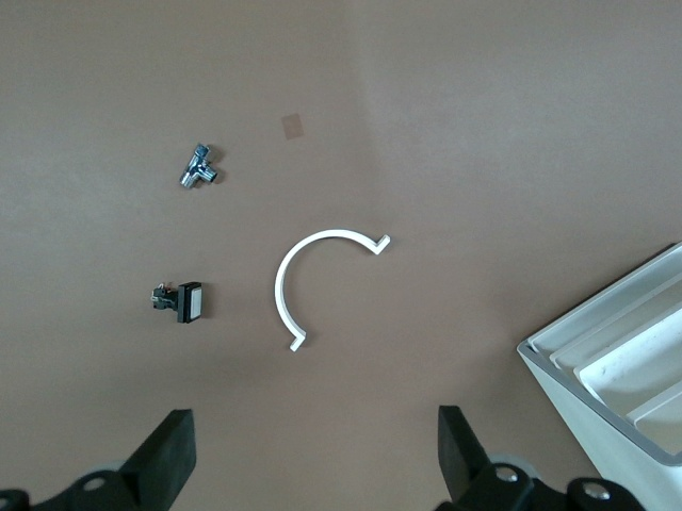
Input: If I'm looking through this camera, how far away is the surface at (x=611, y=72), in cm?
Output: 53.2
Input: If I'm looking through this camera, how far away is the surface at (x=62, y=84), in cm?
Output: 52.7
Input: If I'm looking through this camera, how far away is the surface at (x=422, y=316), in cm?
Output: 57.0
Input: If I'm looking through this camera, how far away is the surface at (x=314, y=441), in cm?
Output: 59.1
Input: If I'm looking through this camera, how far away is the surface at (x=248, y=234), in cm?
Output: 55.4
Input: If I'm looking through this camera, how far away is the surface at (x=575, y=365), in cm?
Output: 46.3
